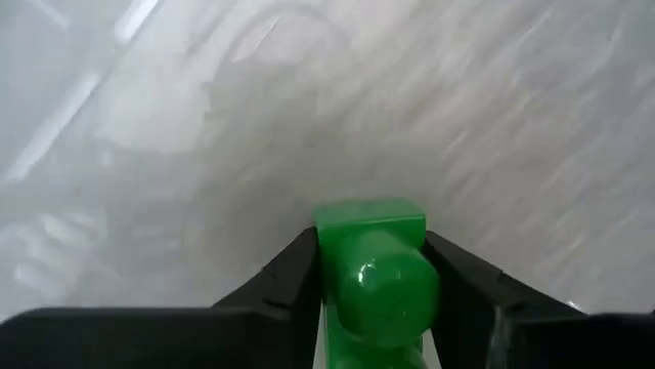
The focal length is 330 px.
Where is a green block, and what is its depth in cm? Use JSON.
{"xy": [381, 278], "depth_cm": 7.4}
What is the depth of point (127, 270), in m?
0.097
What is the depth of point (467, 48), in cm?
10.3
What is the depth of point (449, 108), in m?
0.107
